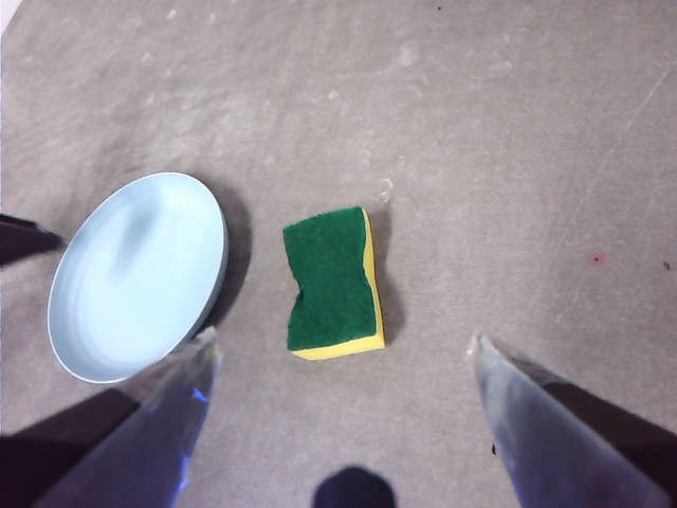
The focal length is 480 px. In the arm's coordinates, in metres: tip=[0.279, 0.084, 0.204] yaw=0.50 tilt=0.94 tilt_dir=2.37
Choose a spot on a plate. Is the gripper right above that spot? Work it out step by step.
Plate: at (142, 269)
Spot straight below the gripper: (462, 442)
Gap right in the image ≈ -0.285 m
Gap up in the image ≈ 0.167 m
Image right, in the arm's axes = (cos(yaw), sin(yaw)) = (cos(0.50), sin(0.50)) = (0.878, 0.479)
Image up, in the arm's axes = (-sin(yaw), cos(yaw)) = (-0.479, 0.878)
Move = gap right × image right + gap up × image up = -0.285 × (0.878, 0.479) + 0.167 × (-0.479, 0.878) = (-0.330, 0.010) m
New position = tip + move = (0.279, 0.084) + (-0.330, 0.010) = (-0.051, 0.094) m
Length of the move = √((-0.330)² + 0.010²) = 0.330 m
Lined up (within 0.02 m)? 0.330 ≥ 0.02, so no
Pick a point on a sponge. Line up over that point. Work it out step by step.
Sponge: at (334, 322)
Spot straight below the gripper: (462, 442)
Gap right in the image ≈ -0.071 m
Gap up in the image ≈ 0.074 m
Image right, in the arm's axes = (cos(yaw), sin(yaw)) = (cos(0.50), sin(0.50)) = (0.878, 0.479)
Image up, in the arm's axes = (-sin(yaw), cos(yaw)) = (-0.479, 0.878)
Move = gap right × image right + gap up × image up = -0.071 × (0.878, 0.479) + 0.074 × (-0.479, 0.878) = (-0.098, 0.031) m
New position = tip + move = (0.279, 0.084) + (-0.098, 0.031) = (0.181, 0.115) m
Length of the move = √((-0.098)² + 0.031²) = 0.103 m
Lined up to begin with (within 0.02 m)? 0.103 ≥ 0.02, so no
